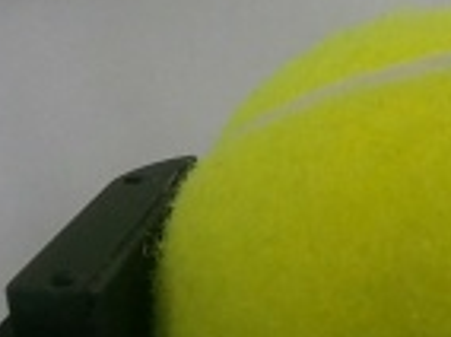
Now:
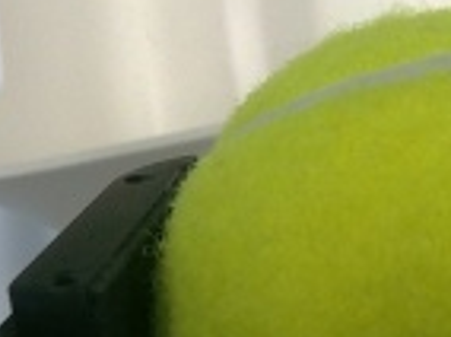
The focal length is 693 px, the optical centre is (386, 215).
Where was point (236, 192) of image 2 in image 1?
moved
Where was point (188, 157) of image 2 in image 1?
moved
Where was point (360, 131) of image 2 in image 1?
moved
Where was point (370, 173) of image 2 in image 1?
moved
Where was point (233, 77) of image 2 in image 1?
out of view
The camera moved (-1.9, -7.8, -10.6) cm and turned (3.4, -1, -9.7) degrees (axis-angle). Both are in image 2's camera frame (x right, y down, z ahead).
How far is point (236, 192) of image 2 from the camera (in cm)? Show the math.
Same point in image 1: it moved, so can't triangulate
Depth by eye: about 7.2 cm
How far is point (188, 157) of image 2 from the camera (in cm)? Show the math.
Same point in image 1: it moved, so can't triangulate
Depth by eye: about 10.5 cm
